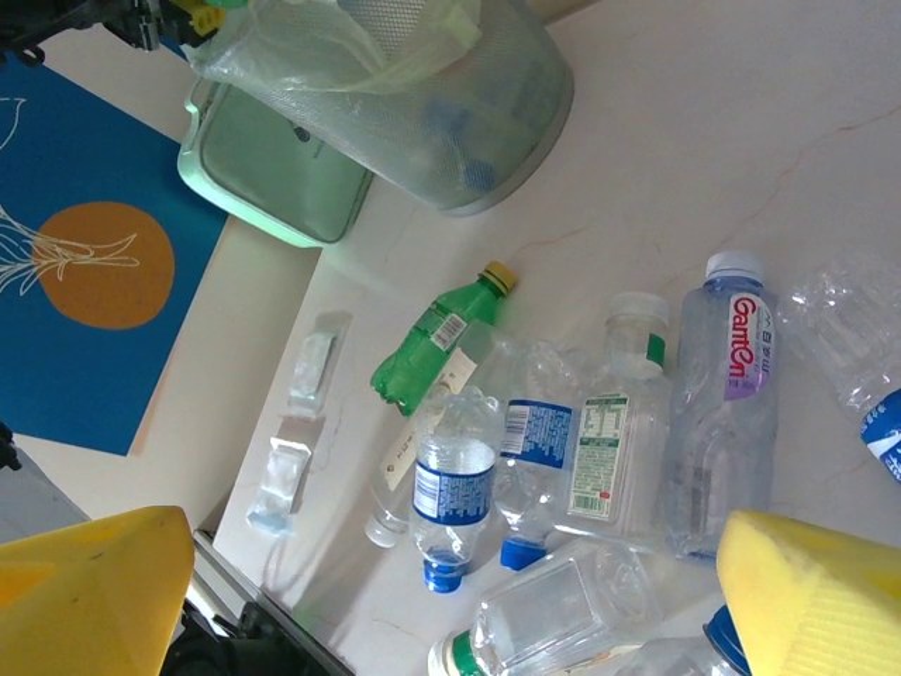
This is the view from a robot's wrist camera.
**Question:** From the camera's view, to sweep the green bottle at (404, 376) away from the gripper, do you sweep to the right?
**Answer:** No

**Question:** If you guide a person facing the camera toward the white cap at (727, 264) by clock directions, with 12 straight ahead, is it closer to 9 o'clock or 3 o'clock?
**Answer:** 9 o'clock

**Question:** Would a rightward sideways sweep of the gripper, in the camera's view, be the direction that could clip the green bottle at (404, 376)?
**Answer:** No

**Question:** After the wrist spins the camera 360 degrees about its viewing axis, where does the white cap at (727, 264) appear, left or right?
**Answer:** Right

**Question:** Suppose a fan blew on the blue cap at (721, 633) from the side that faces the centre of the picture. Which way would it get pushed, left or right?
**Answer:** Right

